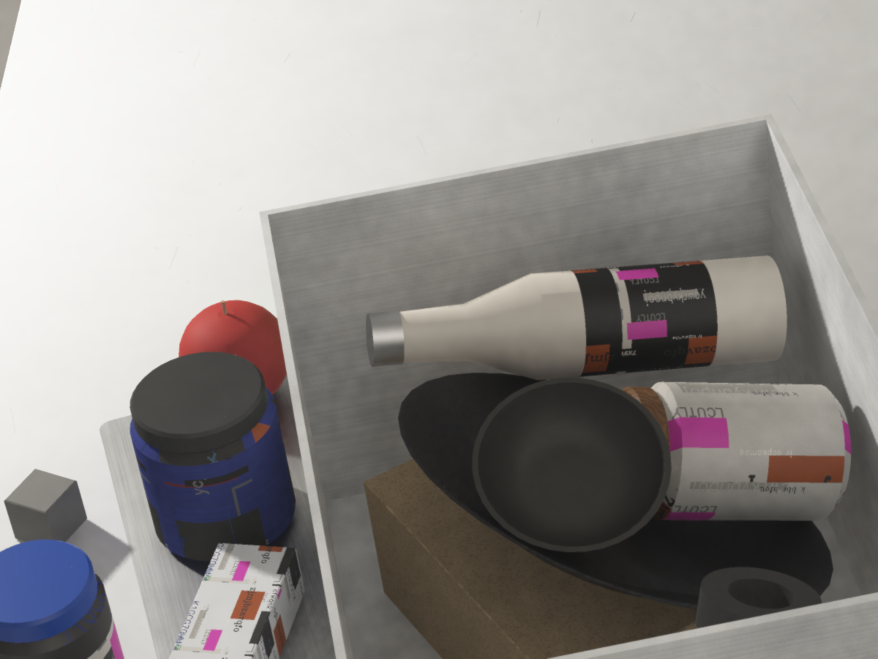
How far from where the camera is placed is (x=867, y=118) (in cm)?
178.3

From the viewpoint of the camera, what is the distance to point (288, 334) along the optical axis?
4.224 ft

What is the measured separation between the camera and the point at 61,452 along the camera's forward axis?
1587mm

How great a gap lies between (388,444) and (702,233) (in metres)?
0.233

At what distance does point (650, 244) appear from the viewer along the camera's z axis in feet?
4.705

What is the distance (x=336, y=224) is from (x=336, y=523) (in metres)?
0.206

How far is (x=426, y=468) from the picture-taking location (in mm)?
1213

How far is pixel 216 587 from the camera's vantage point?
1410 mm

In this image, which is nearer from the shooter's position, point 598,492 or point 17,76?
point 598,492

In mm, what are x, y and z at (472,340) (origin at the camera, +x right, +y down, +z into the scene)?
(18, 6, 1342)

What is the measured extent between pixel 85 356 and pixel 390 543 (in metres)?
0.369

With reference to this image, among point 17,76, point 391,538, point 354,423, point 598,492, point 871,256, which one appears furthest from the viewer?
point 17,76

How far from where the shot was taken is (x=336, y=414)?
4.830 feet

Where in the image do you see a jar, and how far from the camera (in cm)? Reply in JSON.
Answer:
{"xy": [211, 455], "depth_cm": 142.9}

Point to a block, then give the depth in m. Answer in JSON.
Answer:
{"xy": [45, 507], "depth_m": 1.492}

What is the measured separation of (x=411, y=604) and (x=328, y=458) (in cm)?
13.3

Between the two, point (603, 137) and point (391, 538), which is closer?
point (391, 538)

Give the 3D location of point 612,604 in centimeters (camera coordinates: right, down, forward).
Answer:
(9.1, 14.5, 128.0)

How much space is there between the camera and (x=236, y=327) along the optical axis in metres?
1.561
